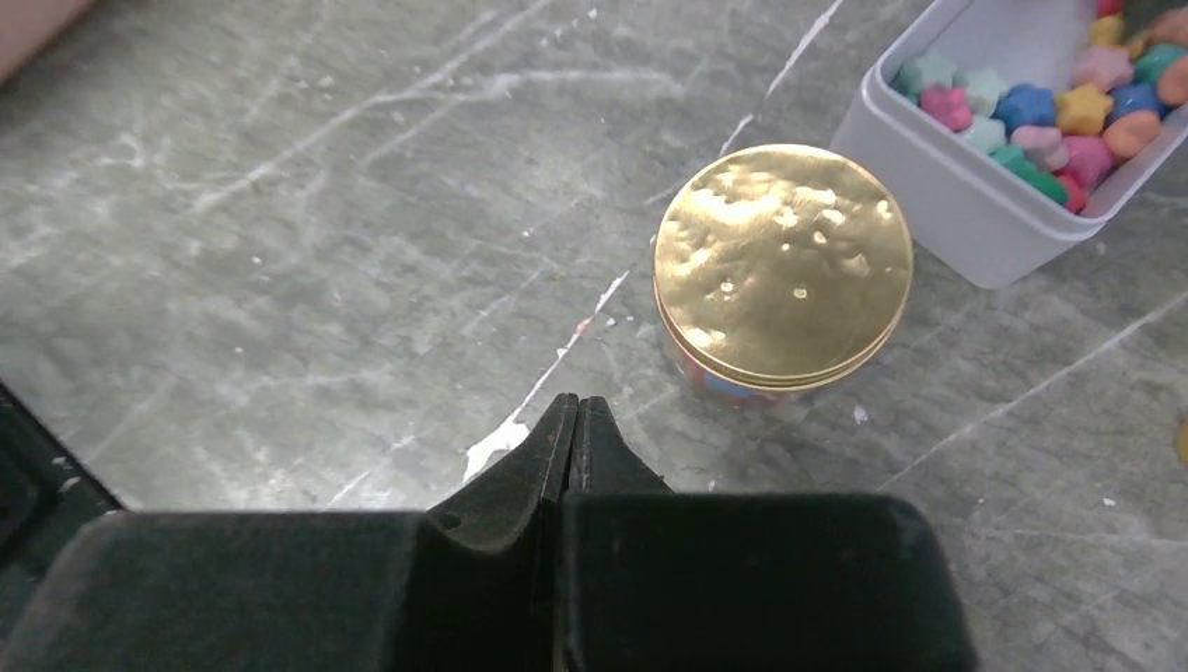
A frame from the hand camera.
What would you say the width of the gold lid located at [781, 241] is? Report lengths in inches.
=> 3.2 in
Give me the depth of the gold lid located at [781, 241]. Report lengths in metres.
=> 0.200 m
